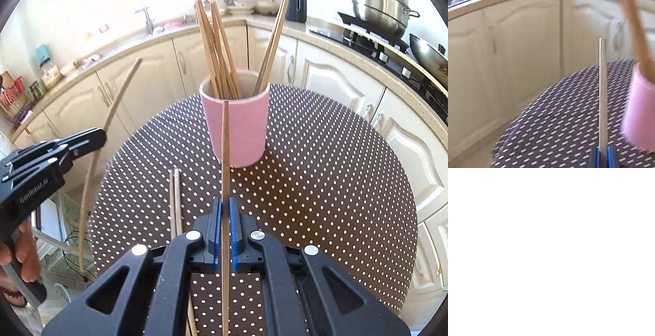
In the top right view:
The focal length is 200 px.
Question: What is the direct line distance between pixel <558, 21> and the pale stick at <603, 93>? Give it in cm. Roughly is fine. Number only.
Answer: 97

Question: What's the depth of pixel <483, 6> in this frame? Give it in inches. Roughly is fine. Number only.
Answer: 29

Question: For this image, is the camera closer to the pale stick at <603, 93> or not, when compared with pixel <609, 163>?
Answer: No.

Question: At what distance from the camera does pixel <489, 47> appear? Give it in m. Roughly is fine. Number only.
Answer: 0.86

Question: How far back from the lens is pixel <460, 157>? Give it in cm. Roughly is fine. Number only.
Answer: 97

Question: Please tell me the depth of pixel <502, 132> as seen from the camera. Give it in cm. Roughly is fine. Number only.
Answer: 112

